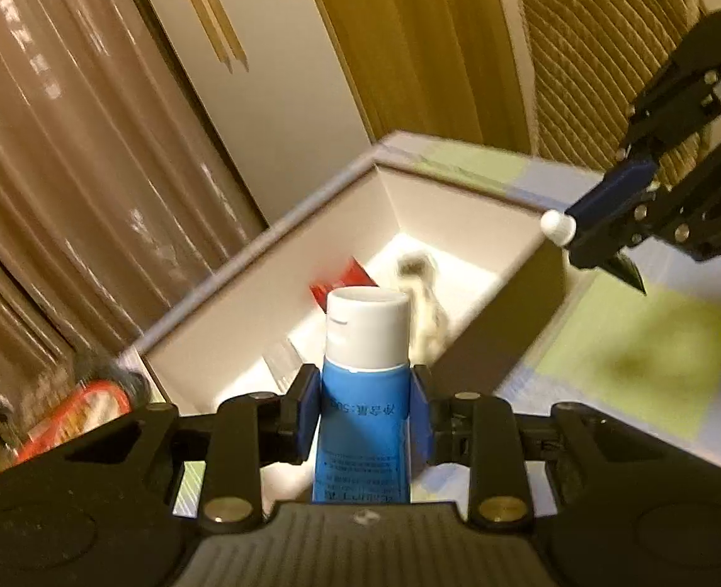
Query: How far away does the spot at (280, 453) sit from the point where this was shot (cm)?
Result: 11.1 centimeters
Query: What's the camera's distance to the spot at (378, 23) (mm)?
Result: 731 millimeters
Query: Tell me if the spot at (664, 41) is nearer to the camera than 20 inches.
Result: Nope
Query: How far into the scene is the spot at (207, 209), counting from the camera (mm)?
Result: 1511 millimeters
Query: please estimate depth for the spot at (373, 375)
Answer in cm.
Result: 14.3 centimeters
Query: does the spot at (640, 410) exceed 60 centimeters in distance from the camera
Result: Nope
